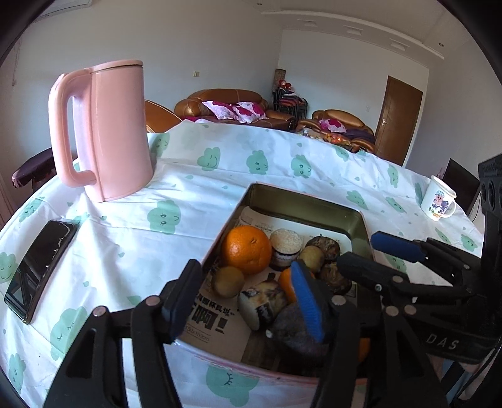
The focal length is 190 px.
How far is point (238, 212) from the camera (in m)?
0.211
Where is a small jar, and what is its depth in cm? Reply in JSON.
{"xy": [285, 247], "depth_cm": 17.6}
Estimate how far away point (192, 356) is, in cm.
11.2
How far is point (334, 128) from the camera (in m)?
2.946
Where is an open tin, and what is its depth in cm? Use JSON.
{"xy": [301, 201], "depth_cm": 23.6}
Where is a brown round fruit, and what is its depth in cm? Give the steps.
Location: (228, 281)
Edge pixels: (220, 297), (235, 267)
Size in the image = √((235 − 220)² + (297 − 267)²) = 34 px
Real size ≈ 2.8 cm
Distance = focal length × real size ÷ size in the image = 190 × 2.8 ÷ 34 = 15.6 cm
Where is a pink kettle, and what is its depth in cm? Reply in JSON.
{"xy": [115, 132], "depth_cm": 20.9}
